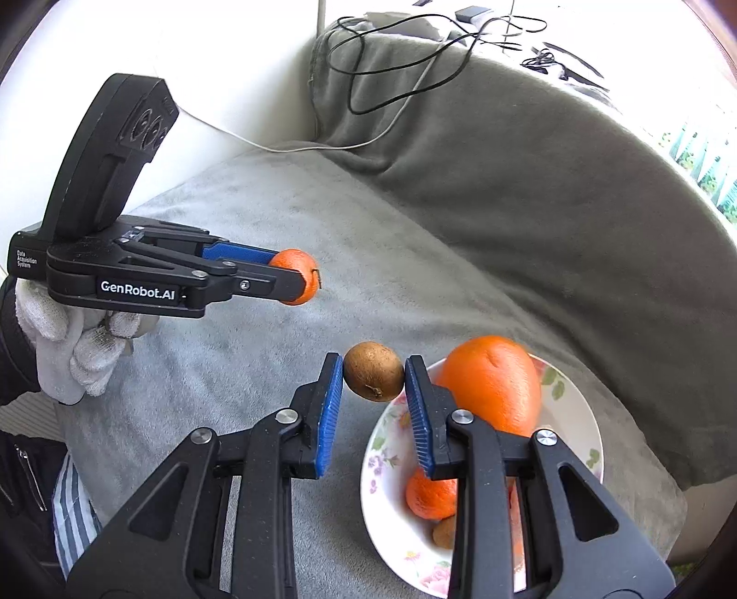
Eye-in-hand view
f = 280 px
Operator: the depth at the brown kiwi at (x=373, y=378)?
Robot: 0.116 meters
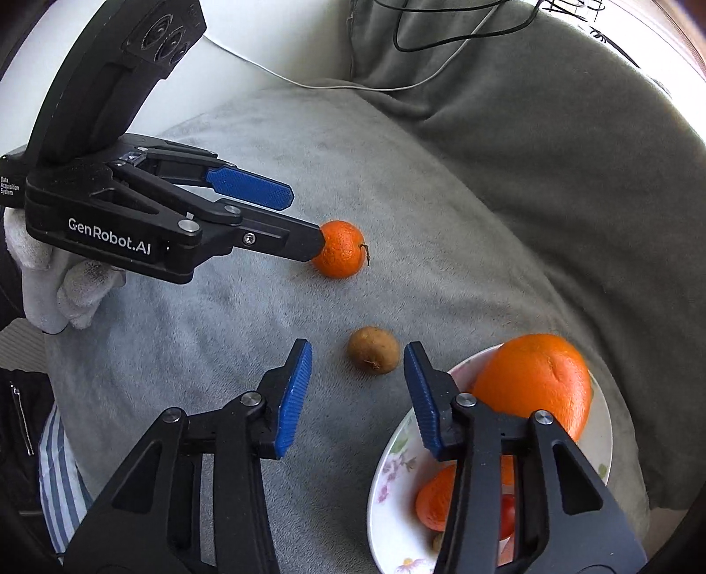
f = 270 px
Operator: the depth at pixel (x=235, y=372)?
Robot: 0.145 meters
